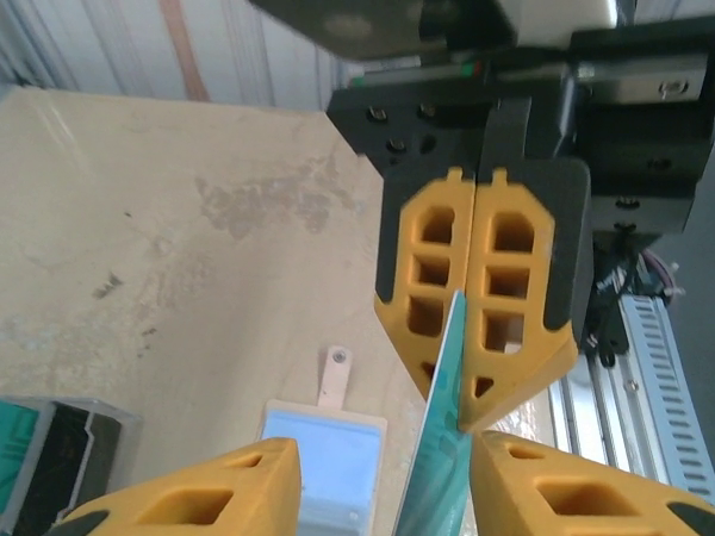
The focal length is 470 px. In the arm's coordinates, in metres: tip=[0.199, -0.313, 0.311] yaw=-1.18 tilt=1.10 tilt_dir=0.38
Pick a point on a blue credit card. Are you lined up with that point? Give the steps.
Blue credit card: pixel (427, 529)
Going straight down, the gripper lands: below the picture
Gap right in the picture ≈ 0.011 m
Gap up in the picture ≈ -0.009 m, after correcting for the viewing angle (in raw pixels, the point is above the landing spot)
Picture right, in the arm's axes = (cos(yaw), sin(yaw)) = (cos(-1.18), sin(-1.18)) = (0.381, -0.925)
Picture up, in the arm's axes = (-sin(yaw), cos(yaw)) = (0.925, 0.381)
Move = gap right · picture right + gap up · picture up = 0.011 · (0.381, -0.925) + (-0.009) · (0.925, 0.381) = (-0.004, -0.014) m
Goal = tip + move = (0.199, -0.313) + (-0.004, -0.014) = (0.195, -0.327) m
Length of the move = √((-0.004)² + (-0.014)²) = 0.015 m
Lined up (within 0.02 m)? 0.015 < 0.02, so yes
